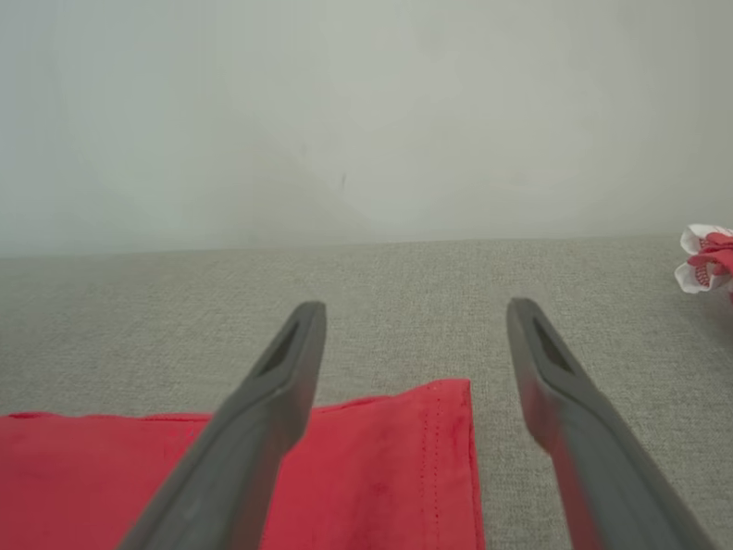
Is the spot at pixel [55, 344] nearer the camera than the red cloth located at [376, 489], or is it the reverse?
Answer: the red cloth located at [376, 489]
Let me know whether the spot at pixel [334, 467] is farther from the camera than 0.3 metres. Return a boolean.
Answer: false
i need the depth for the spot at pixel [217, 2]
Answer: 0.430 metres
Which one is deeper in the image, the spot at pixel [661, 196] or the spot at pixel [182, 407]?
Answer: the spot at pixel [661, 196]
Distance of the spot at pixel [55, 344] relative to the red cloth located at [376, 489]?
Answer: 0.219 metres
